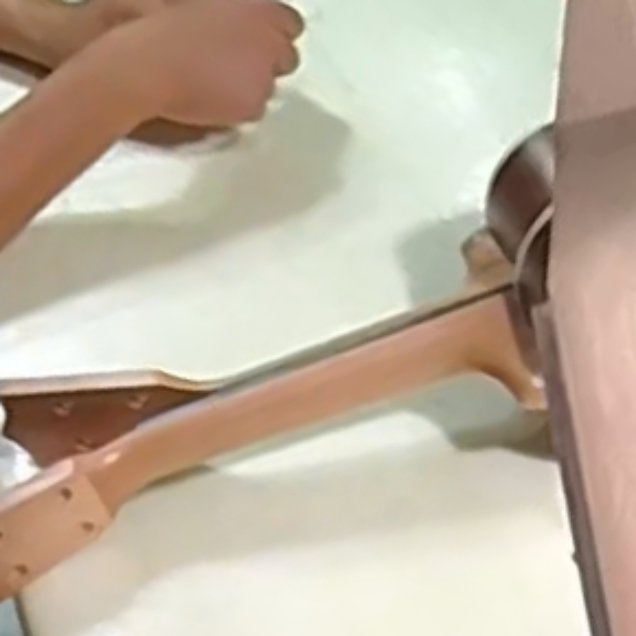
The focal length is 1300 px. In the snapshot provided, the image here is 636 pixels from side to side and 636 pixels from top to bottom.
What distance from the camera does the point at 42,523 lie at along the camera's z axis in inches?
25.82

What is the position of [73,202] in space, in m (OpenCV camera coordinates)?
(-0.159, -0.073, 0.871)

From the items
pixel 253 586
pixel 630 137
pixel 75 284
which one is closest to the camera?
pixel 630 137

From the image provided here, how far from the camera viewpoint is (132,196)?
88.6 centimetres

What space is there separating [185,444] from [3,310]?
0.659 feet

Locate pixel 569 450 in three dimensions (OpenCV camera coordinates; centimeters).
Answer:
(4.2, 2.2, 21.7)

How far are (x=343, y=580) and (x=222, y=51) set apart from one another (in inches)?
14.53

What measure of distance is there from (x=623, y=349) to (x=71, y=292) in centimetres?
62.9

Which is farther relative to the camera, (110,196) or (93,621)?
(110,196)

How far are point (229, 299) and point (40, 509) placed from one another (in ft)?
0.692

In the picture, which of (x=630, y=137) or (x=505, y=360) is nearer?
(x=630, y=137)

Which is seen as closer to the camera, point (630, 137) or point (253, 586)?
point (630, 137)

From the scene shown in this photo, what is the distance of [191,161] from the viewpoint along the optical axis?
89.6 cm

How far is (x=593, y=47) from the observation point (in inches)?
8.16

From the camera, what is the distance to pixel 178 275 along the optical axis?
817mm

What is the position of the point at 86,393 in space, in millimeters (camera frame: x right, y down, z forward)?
(-120, 40, 682)

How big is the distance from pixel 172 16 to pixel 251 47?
0.183 ft

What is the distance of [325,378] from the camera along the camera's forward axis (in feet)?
2.206

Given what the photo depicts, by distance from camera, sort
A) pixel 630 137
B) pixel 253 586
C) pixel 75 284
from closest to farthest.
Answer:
pixel 630 137
pixel 253 586
pixel 75 284

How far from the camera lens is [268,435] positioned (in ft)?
2.237

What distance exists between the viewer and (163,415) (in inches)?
26.36

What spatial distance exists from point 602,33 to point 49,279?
0.648 metres

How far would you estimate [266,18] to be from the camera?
85.0cm
